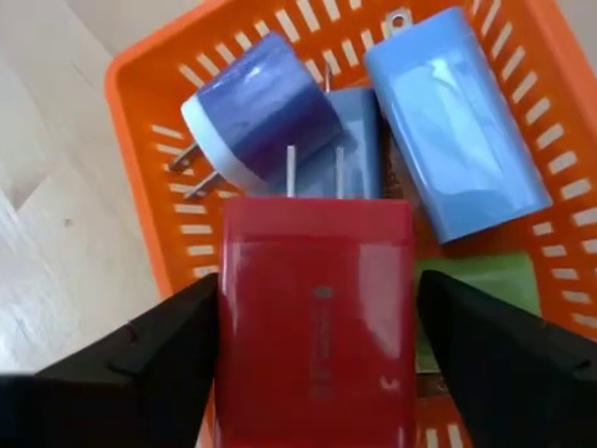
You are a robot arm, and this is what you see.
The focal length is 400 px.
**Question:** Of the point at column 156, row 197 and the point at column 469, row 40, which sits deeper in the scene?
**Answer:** The point at column 156, row 197.

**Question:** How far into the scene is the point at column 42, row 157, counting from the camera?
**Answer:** About 7.9 inches.

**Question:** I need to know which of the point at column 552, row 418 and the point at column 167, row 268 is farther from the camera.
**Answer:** The point at column 167, row 268.

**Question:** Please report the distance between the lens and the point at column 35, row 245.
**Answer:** About 7.8 inches.

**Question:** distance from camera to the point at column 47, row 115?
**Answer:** About 7.9 inches.

